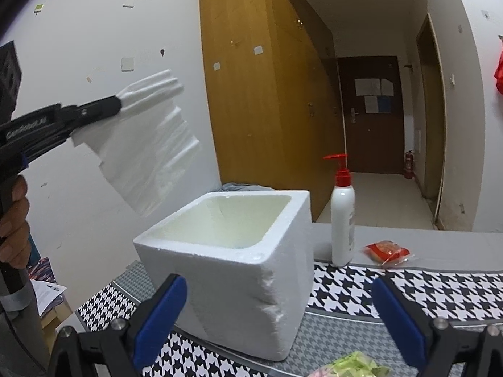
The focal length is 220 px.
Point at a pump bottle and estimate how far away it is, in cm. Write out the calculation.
Position in the image: (342, 219)
Edges: (330, 210), (355, 209)
Span in pixels = sqrt((355 - 330)**2 + (210 - 209)**2) = 25 px
Physical span ~ 4.3 cm
Distance = focal length * physical span / span in pixels = 220 * 4.3 / 25 = 37.8 cm
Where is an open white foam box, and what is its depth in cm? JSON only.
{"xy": [227, 273], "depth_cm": 18.2}
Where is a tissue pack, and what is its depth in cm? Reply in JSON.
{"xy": [151, 139], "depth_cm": 17.7}
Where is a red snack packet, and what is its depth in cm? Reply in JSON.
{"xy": [387, 252], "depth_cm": 37.3}
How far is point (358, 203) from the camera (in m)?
2.52
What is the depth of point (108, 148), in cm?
14.9
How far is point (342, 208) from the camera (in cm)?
35.2
